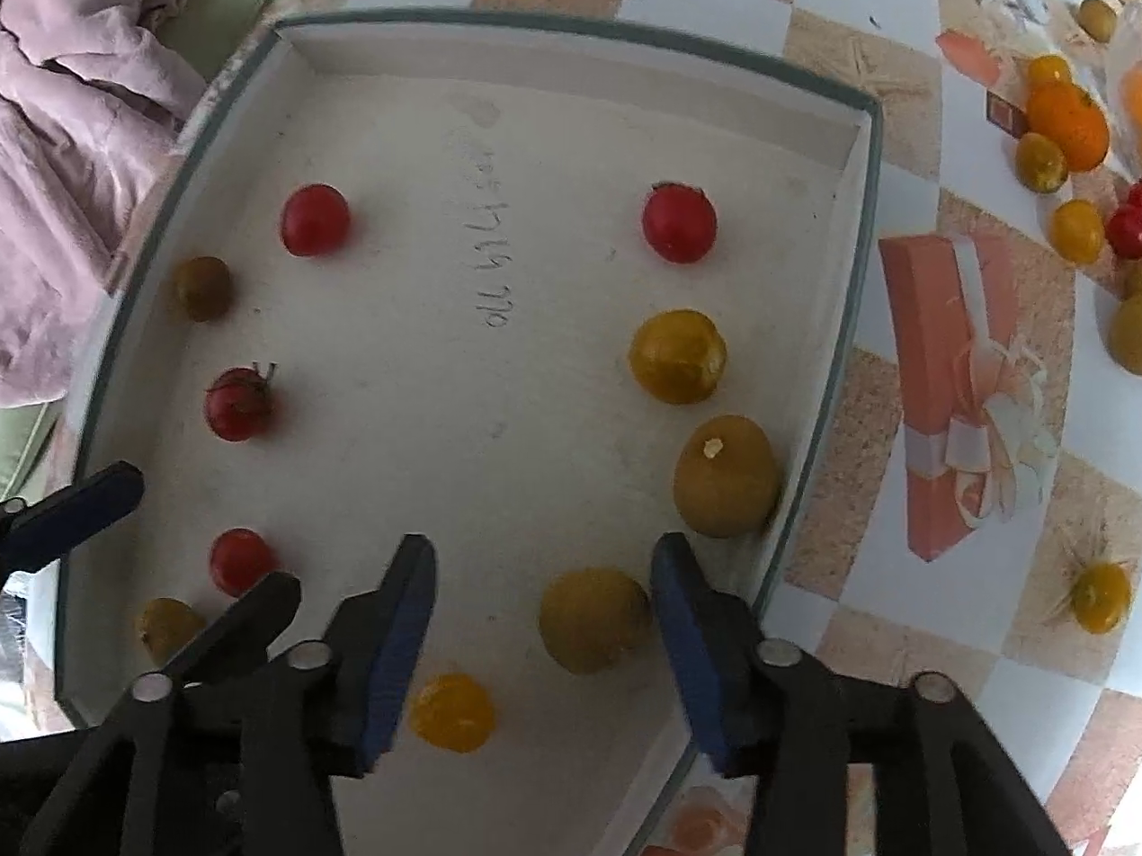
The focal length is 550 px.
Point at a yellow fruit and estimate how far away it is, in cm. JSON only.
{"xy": [677, 350], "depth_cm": 12.4}
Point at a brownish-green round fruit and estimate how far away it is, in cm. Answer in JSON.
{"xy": [727, 471], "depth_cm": 11.4}
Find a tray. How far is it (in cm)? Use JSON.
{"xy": [457, 398], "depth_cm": 15.1}
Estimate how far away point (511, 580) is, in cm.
14.1
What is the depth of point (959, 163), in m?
0.133
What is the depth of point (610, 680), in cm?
13.3
